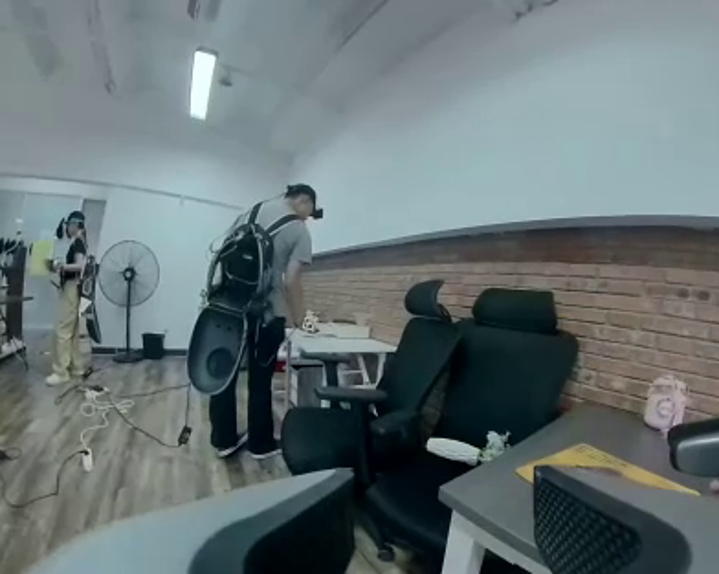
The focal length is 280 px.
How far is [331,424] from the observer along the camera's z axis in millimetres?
1106

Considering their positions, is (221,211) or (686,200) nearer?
(686,200)

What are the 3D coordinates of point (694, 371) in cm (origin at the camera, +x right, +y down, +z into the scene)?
(99.7, 21.6, 41.9)

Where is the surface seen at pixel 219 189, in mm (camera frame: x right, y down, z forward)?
(-1959, -1352, 3863)

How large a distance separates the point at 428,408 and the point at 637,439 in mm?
866

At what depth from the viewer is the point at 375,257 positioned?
2.129 meters

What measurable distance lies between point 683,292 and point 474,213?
90.3 cm

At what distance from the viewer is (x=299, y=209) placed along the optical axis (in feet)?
5.555

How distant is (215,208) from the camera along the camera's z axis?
387.0 centimetres

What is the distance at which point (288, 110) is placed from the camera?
10.613 ft

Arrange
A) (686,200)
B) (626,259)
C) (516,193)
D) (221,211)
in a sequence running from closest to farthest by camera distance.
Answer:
(686,200) → (626,259) → (516,193) → (221,211)

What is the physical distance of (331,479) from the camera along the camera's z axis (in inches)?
3.18

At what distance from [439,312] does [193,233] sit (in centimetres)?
375.5

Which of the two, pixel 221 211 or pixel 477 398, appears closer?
pixel 477 398

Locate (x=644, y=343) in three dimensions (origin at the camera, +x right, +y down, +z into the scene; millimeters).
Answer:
(917, 152, 582)

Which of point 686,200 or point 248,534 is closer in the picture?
point 248,534

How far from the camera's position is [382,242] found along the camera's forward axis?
74.94 inches

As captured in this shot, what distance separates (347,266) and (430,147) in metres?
1.254

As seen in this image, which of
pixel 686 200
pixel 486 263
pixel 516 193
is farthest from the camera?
pixel 486 263

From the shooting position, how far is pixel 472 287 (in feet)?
4.236

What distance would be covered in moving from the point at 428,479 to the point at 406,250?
136.7 cm

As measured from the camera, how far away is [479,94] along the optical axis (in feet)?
4.185

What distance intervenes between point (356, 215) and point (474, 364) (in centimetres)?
155.5
